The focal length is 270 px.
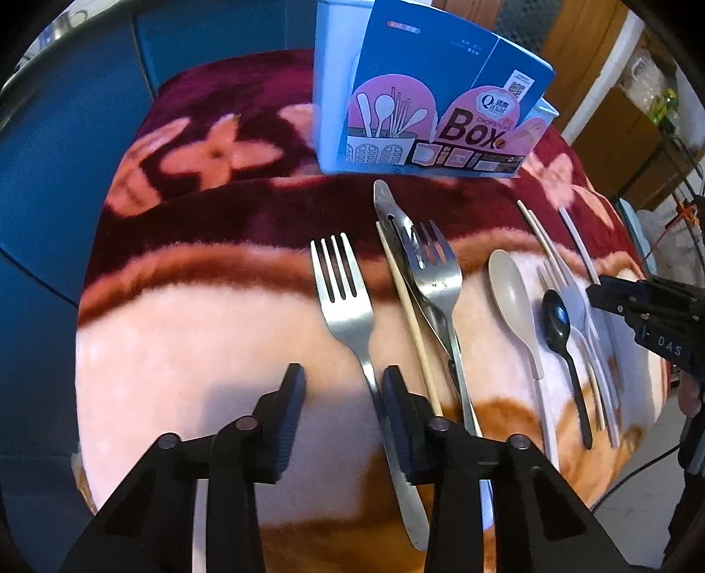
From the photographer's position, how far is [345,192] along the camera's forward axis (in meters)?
0.16

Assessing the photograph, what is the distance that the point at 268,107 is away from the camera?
19.7cm

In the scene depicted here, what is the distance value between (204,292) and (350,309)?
77mm

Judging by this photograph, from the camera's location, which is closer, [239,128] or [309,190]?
[309,190]

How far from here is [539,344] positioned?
0.447ft

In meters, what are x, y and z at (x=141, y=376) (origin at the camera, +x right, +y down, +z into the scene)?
(-0.110, 0.040, 0.111)

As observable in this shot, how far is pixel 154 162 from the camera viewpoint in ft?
0.55

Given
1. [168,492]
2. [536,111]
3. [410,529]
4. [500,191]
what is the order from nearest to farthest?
[168,492] → [410,529] → [536,111] → [500,191]

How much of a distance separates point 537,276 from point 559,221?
0.280 ft

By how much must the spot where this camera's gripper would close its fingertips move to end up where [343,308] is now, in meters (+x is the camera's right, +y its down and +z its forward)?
(-0.001, -0.031, 0.002)

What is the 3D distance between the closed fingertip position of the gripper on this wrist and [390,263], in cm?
6.0

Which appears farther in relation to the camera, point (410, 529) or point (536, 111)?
point (536, 111)

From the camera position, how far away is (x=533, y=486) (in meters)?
0.04

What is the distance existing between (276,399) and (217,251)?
92 mm

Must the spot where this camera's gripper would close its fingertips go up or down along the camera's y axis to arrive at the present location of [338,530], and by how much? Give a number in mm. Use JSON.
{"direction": "down", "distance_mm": 74}

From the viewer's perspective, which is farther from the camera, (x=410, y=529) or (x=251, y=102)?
(x=251, y=102)

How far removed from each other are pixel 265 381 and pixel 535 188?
0.870 feet

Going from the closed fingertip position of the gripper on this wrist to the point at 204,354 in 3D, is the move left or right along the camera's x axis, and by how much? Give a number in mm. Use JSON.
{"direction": "left", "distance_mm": 70}

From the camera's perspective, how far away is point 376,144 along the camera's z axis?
14.8cm

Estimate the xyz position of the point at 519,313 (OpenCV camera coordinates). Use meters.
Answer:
(0.103, 0.007, 0.138)

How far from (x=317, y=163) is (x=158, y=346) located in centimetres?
16.2

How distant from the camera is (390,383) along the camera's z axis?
0.335ft

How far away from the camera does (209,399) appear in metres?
0.11

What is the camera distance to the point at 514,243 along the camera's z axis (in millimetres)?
161

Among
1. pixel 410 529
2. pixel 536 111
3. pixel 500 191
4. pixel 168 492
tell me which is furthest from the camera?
pixel 500 191

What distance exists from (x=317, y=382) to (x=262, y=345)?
3.1 cm

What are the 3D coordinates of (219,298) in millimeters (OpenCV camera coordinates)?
(-66, -2, 130)
